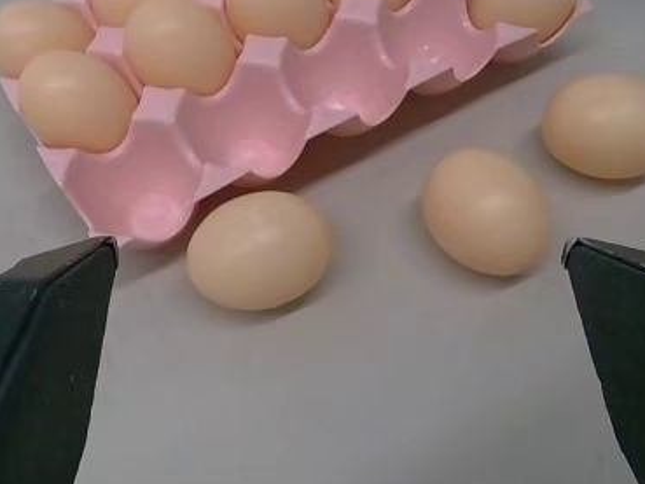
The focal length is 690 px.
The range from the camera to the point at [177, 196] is ten inches.
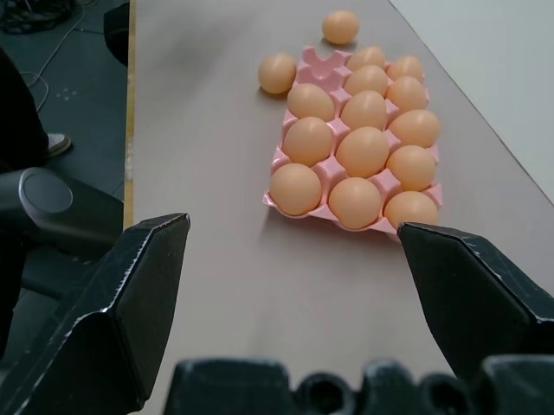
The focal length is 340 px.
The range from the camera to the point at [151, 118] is thirteen inches.
